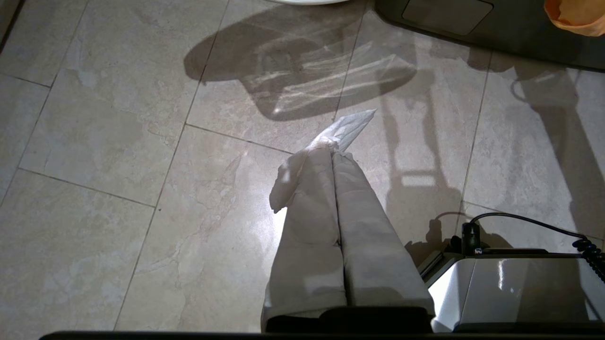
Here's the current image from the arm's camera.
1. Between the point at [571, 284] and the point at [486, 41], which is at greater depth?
point at [486, 41]
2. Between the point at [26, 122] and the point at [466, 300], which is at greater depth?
point at [26, 122]
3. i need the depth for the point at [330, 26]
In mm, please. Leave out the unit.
774
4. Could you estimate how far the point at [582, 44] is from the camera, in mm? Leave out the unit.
674
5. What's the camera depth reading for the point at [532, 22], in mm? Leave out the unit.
643
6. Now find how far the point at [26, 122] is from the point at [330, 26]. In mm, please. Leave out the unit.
773
